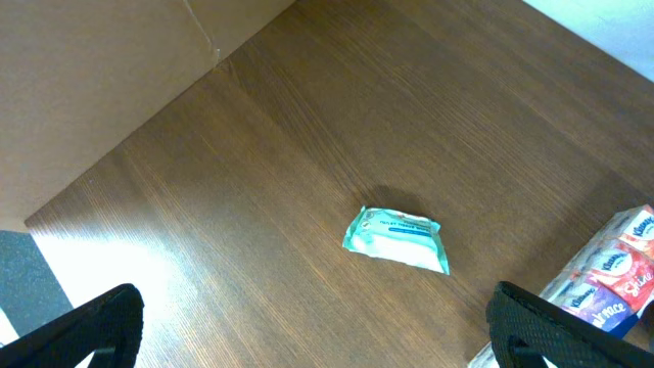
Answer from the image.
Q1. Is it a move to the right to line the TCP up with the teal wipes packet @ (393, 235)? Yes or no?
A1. Yes

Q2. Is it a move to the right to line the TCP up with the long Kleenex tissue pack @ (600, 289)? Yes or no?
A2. Yes

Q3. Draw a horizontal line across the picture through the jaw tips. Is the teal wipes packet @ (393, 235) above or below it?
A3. Above

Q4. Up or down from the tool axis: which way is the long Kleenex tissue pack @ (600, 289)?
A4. down

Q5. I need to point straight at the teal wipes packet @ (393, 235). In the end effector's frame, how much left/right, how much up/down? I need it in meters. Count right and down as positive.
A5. (0.078, 0.153)

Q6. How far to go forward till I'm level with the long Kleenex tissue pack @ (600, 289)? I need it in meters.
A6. 0.188

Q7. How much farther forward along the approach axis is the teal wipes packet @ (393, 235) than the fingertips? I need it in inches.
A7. 10.0

